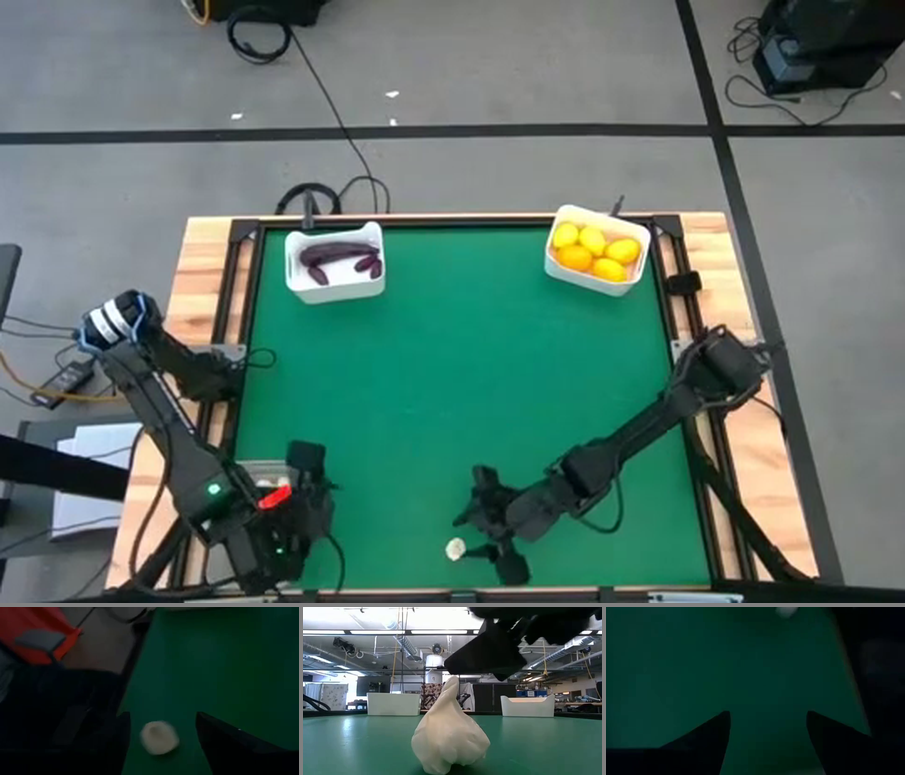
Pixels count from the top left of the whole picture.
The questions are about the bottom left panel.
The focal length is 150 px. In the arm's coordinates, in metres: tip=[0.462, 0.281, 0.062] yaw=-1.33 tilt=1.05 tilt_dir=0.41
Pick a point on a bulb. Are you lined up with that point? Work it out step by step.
Bulb: at (159, 737)
Spot straight below the gripper: (175, 740)
Error right in the image ≈ -0.014 m
Error up in the image ≈ 0.002 m
Image right, in the arm's axes = (cos(yaw), sin(yaw)) = (cos(-1.33), sin(-1.33)) = (0.238, -0.971)
Image up, in the arm's axes = (-sin(yaw), cos(yaw)) = (0.971, 0.238)
Move = error right * image right + error up * image up = -0.014 * (0.238, -0.971) + 0.002 * (0.971, 0.238) = (-0.001, 0.014) m
New position = tip + move = (0.462, 0.281) + (-0.001, 0.014) = (0.461, 0.295) m
Distance to move = sqrt((-0.001)^2 + 0.014^2) = 0.014 m
Lined up (within 0.02 m)? 0.014 < 0.02, so yes
